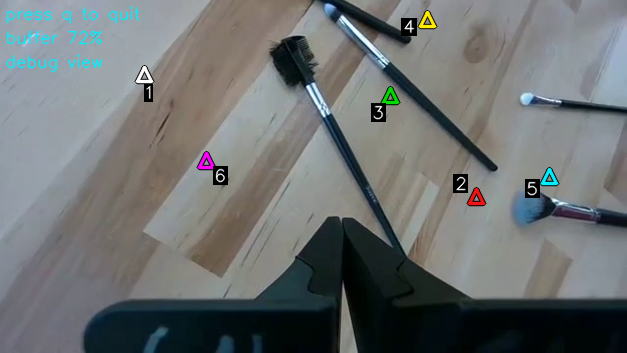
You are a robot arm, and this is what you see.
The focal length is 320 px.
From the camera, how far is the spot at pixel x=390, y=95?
20.0 cm
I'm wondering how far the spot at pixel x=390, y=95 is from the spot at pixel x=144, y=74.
13.9 cm
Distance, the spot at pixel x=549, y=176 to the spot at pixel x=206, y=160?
24.3 cm
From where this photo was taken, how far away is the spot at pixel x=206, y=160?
16.1 cm
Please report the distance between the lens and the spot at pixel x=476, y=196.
21.2 cm
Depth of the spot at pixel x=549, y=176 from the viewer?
23.6 cm
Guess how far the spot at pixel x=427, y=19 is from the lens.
21.6 cm
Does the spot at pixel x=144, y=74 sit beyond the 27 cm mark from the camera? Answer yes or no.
No
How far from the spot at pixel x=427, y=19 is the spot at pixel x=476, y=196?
12.6 cm
